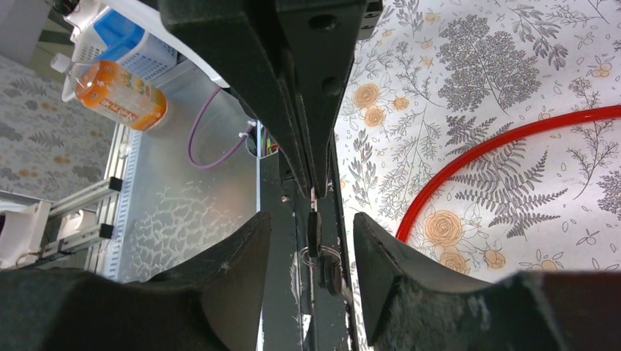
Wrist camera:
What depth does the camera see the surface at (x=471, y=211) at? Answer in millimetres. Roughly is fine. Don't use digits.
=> three hundred thirty-six millimetres
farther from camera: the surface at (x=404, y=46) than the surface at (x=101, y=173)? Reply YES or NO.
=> NO
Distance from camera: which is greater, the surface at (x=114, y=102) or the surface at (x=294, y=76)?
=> the surface at (x=114, y=102)
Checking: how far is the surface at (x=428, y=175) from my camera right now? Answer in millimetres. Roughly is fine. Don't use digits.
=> three hundred seventy-two millimetres
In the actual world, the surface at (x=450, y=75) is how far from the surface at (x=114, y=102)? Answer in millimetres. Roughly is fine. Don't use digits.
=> six hundred five millimetres
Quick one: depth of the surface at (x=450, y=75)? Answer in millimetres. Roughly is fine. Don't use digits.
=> four hundred one millimetres
